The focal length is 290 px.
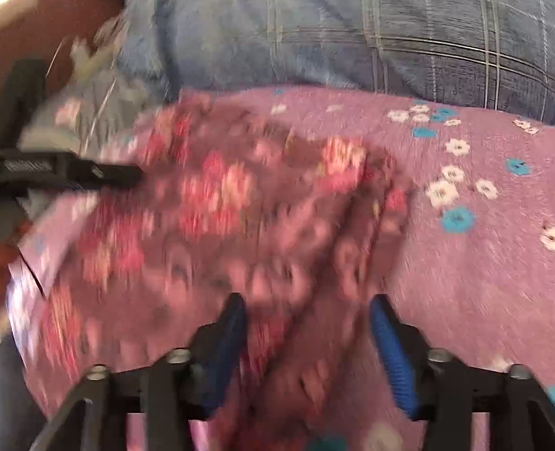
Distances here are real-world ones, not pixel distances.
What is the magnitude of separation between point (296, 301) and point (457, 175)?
145 mm

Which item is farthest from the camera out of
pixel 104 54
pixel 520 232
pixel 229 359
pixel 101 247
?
pixel 104 54

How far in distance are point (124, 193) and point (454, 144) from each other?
275mm

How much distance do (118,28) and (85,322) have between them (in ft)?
2.387

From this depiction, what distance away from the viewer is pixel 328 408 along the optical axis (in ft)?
0.359

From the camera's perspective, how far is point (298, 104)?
31.0 centimetres

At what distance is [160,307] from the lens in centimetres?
14.1

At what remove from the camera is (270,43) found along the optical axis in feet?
1.238

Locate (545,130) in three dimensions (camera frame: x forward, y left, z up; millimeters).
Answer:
(188, -268, 98)

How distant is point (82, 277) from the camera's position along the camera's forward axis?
0.554 feet

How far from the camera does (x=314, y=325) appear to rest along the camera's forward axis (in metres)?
0.127

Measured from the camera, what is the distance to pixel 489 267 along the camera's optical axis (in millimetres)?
124

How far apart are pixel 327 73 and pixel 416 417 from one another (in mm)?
407

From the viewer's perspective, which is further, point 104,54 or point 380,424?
point 104,54

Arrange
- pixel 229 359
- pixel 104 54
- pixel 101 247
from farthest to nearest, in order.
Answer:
pixel 104 54, pixel 101 247, pixel 229 359

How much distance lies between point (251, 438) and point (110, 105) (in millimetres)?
598

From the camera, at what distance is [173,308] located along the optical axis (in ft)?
0.458

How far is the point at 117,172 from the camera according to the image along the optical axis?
0.209m

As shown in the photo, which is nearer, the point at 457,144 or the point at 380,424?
the point at 380,424

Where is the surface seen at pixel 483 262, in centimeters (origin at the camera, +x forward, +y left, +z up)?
(12.7, -11.0, -2.0)

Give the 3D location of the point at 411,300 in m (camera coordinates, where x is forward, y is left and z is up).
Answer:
(0.137, -0.070, -0.040)

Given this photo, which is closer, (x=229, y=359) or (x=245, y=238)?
(x=229, y=359)

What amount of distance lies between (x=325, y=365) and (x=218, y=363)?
5.7cm
